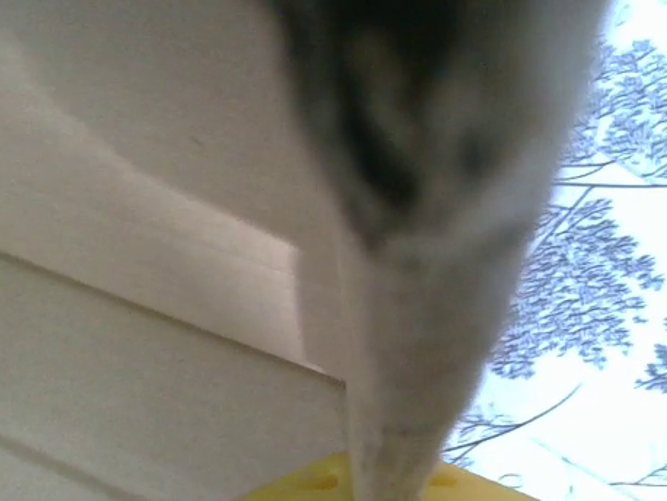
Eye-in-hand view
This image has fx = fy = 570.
Question: Estimate how far from the lens the surface at x=123, y=294 is. Reply in plain English.
Answer: 18.4cm or so.

Question: Estimate how far from the lens the surface at x=72, y=437 is. Reply in plain English.
Answer: 18.3cm or so.

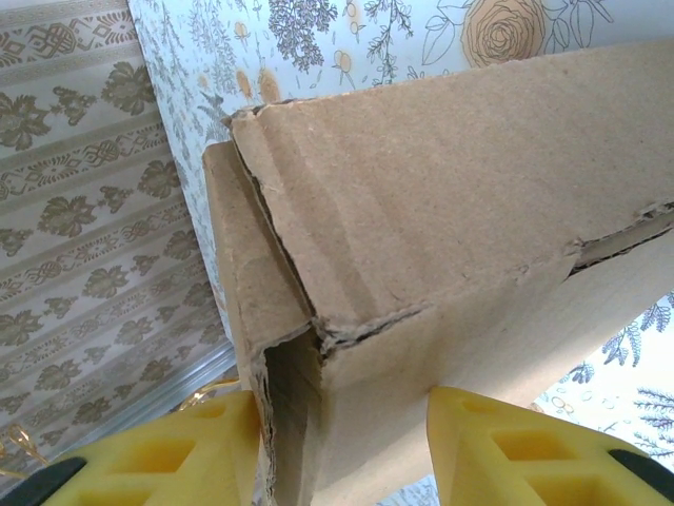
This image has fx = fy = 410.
Question: Estimate how far from the lens the surface at x=559, y=110 is. Reply in plain English.
Answer: 9.9cm or so.

Question: Estimate how far from the lens the surface at x=349, y=351 is. Reply in plain English.
Answer: 6.0cm or so.

